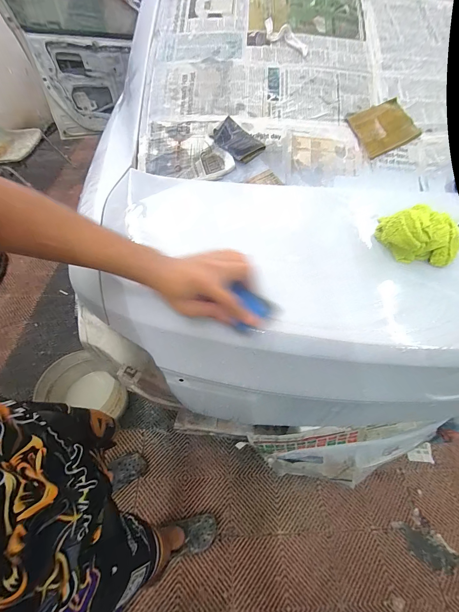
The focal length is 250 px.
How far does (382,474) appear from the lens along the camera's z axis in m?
1.136

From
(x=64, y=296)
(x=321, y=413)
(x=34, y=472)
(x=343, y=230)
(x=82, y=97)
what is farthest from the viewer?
(x=82, y=97)

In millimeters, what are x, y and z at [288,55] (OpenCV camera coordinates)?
(137, -585, 585)

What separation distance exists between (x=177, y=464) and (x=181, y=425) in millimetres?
451

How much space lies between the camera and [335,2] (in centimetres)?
62.9

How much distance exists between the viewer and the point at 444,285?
41.1 cm

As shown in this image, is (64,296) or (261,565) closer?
(261,565)

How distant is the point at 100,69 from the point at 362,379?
2.695m

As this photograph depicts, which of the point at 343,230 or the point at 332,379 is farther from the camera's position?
the point at 343,230

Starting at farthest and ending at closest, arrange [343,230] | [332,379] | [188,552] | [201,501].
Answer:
1. [201,501]
2. [188,552]
3. [343,230]
4. [332,379]

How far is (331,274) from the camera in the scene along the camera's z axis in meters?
0.420

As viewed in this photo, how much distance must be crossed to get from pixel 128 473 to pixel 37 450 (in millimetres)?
942

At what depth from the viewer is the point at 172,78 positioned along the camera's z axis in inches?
23.23

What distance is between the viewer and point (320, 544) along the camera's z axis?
100.0 cm

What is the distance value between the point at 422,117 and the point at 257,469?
1.333m

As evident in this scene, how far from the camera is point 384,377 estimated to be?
1.230ft

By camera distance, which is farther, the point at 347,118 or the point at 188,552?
the point at 188,552

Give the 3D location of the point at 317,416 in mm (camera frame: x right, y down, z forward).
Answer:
(198, 249, 565)

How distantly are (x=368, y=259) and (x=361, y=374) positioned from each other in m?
0.199

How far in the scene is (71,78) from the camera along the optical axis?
6.179ft

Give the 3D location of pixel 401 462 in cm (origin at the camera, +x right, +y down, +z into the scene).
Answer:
(79.5, 72.3, 115.7)

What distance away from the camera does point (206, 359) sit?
39.8 centimetres

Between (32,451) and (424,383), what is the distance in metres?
0.538
